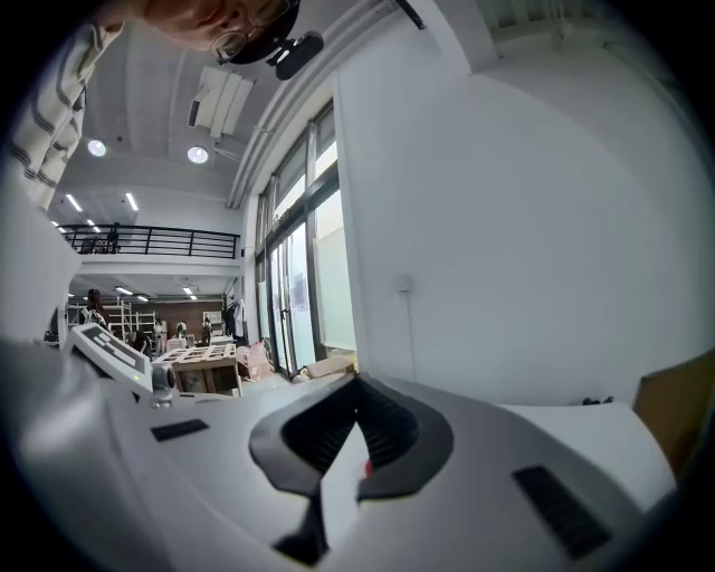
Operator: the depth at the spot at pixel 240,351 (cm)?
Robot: 274.8 cm.
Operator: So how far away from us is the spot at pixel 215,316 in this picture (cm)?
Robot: 596.5 cm.
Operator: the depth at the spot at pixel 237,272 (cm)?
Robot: 429.6 cm.
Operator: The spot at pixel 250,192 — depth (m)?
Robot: 3.832 m.
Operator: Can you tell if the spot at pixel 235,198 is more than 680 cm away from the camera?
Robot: Nope.
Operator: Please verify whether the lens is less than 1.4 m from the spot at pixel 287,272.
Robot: Nope.
